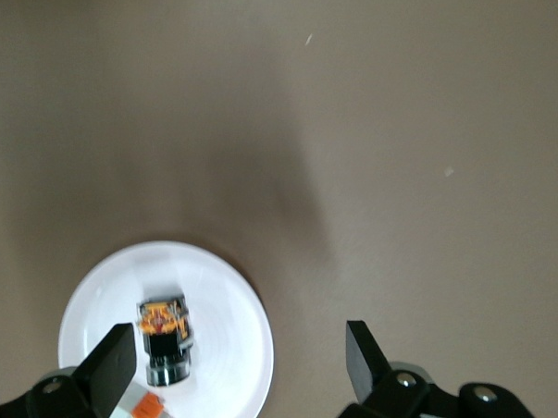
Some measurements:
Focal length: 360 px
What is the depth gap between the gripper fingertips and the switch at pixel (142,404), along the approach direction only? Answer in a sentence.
The switch at pixel (142,404) is 12.5 cm ahead.
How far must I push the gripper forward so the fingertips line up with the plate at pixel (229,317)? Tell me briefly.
14.3 cm or so.
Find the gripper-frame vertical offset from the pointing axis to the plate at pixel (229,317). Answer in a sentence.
It's 6.2 cm down.
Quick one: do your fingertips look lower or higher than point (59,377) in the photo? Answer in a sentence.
In the photo, the fingertips appear higher than point (59,377).
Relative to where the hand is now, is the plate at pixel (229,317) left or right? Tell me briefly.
Should be left.
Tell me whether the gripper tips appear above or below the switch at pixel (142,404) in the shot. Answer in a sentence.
In the shot, the gripper tips are above the switch at pixel (142,404).
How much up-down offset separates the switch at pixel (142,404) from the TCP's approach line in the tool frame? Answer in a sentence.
Jog 13.2 cm down.
